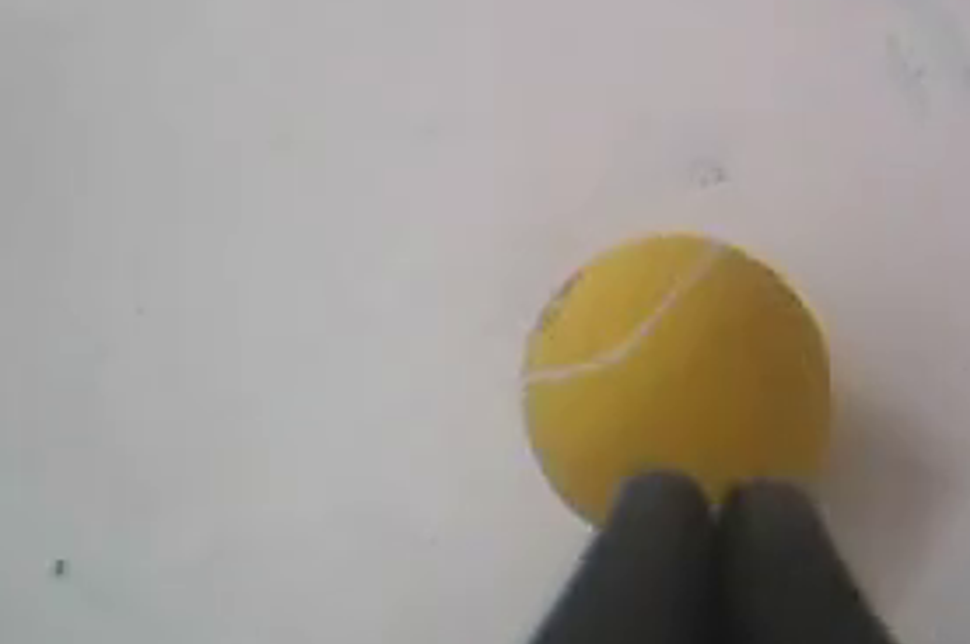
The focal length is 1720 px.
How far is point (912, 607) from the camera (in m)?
0.33
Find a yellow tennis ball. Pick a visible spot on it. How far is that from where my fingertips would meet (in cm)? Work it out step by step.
Where the fingertips would meet: pixel (704, 609), depth ≈ 12.0 cm
Yellow tennis ball: pixel (674, 355), depth ≈ 30.2 cm
Ahead = object depth − fingertip depth = 30.2 − 12.0 = 18.2 cm
Right of the fingertips ≈ -0.6 cm
Down from the fingertips ≈ 0.4 cm
Straight-line distance = √(ahead² + right² + down²) = √(18.2² + (-0.6)² + 0.4²) = 18.2 cm
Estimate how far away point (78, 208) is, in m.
0.42
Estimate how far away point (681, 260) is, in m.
0.31
